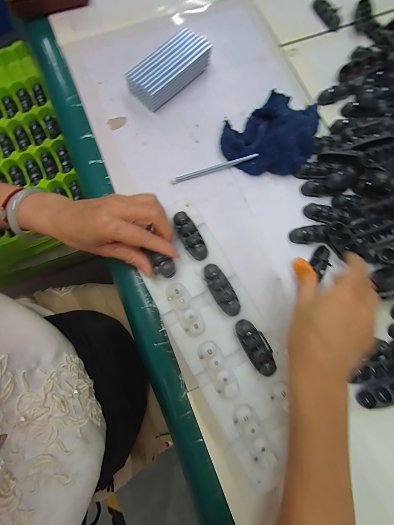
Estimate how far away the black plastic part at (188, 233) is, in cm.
29.4
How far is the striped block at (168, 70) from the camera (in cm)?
35.5
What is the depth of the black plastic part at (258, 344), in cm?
26.8
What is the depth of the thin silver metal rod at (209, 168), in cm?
33.6
